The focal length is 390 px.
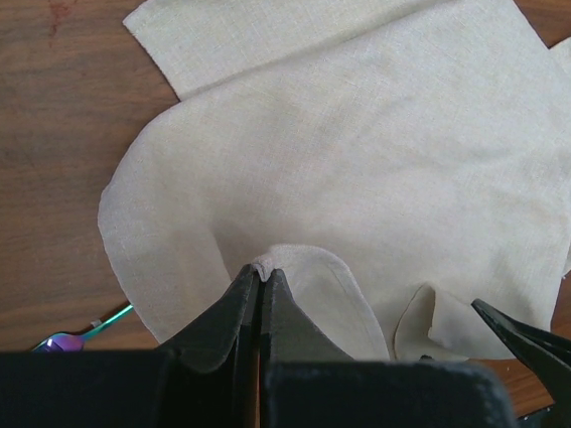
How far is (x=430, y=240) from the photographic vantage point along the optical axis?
33.5cm

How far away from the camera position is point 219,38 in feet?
0.80

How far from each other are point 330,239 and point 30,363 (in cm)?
27.6

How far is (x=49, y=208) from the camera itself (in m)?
0.24

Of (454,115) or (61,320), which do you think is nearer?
(61,320)

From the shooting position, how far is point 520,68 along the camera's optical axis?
30.9 centimetres

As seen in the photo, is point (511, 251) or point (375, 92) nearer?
point (375, 92)

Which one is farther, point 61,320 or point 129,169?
point 61,320

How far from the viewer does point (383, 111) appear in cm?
29.2

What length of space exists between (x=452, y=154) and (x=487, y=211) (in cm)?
6.9

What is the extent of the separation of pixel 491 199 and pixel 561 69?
4.79 inches

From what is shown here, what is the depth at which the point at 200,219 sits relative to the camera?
0.857 feet

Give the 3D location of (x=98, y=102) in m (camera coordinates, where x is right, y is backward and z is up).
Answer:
(-0.112, -0.231, 0.067)

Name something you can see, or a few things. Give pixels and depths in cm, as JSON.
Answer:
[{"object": "napkin", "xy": [380, 146], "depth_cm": 29.8}]

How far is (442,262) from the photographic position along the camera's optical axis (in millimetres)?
345

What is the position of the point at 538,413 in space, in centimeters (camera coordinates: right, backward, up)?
(28.8, -44.4, -22.7)

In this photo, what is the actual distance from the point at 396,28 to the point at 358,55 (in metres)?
0.03

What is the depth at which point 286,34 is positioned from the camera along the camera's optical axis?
25.7 centimetres
